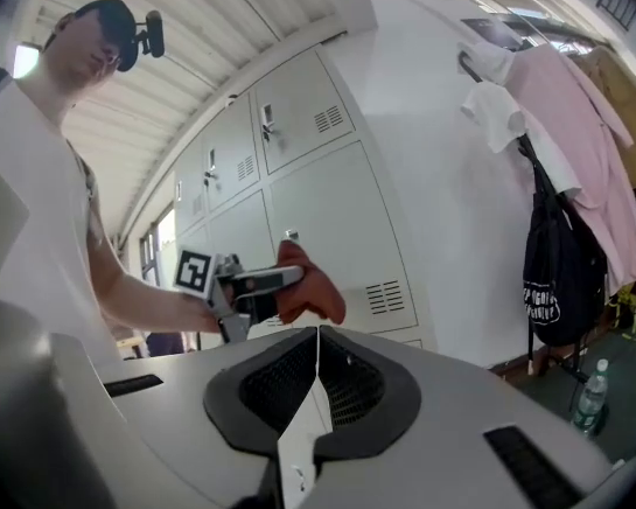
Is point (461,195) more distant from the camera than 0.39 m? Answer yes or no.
Yes
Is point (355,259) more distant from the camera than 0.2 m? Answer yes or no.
Yes
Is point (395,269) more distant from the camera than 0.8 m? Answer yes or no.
No
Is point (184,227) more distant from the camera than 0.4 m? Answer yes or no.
Yes
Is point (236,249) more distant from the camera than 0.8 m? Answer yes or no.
No
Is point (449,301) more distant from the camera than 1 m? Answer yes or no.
No
